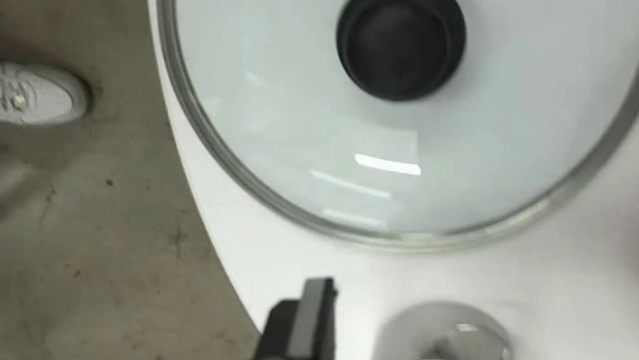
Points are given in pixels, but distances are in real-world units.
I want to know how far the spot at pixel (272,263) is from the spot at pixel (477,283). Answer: 127 mm.
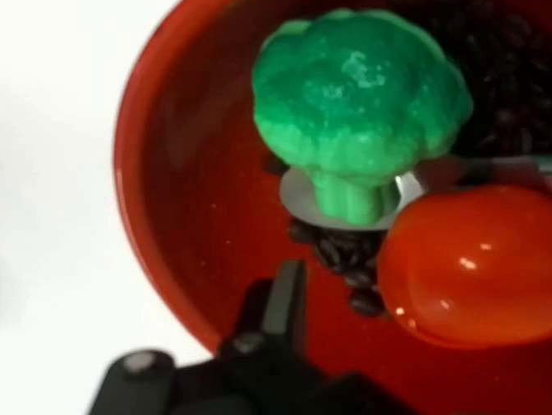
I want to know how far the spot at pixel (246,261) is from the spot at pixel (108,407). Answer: 109 mm.
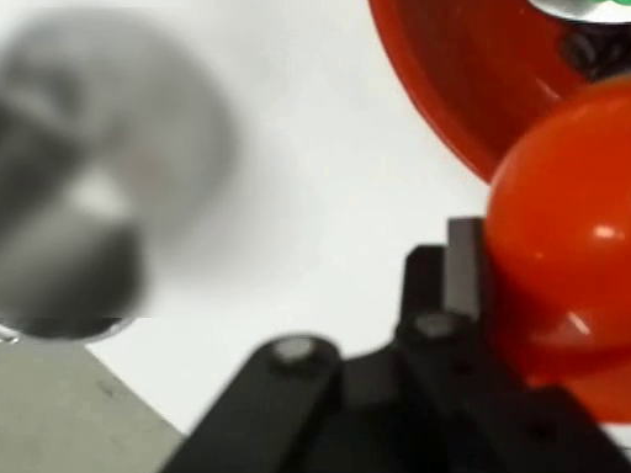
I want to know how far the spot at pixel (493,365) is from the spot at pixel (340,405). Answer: 20 mm.
